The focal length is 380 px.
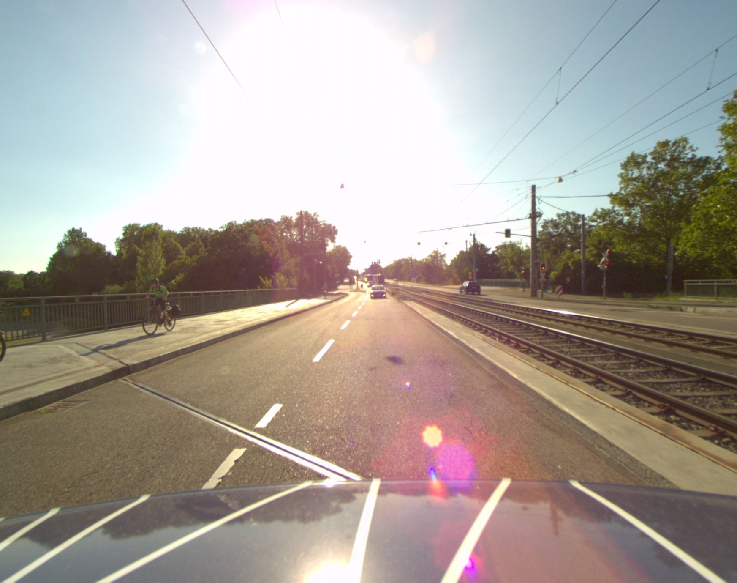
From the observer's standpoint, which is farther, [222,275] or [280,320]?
[222,275]

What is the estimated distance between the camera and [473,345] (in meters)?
9.50

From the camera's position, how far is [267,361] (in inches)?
344

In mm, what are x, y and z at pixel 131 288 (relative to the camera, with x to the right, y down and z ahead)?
(-42483, -447, 70030)

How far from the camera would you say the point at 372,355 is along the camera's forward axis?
9.44 meters

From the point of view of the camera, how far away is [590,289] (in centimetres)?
4007

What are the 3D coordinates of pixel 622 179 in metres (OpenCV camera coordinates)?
(25.90, -11.34, 38.40)

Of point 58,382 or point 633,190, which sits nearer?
point 58,382

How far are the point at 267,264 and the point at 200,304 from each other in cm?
2863

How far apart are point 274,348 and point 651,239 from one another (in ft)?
130

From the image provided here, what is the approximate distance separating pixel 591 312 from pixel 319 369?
2056 centimetres

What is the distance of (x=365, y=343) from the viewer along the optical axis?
35.6 feet

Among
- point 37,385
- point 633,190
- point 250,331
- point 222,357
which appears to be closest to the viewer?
point 37,385

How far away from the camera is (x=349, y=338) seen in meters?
12.2

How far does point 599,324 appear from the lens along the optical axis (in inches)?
528

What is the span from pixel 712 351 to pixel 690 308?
617 inches

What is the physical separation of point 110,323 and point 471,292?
116 feet

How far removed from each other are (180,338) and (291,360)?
5048 mm

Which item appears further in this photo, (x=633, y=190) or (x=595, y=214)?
(x=595, y=214)

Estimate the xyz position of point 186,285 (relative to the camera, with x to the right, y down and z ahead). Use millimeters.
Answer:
(-21743, -757, 46420)

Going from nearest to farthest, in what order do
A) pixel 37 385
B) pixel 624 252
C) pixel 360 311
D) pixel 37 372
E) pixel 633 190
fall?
pixel 37 385, pixel 37 372, pixel 360 311, pixel 633 190, pixel 624 252

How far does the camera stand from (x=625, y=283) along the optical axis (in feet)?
123

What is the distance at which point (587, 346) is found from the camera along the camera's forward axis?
32.3 feet
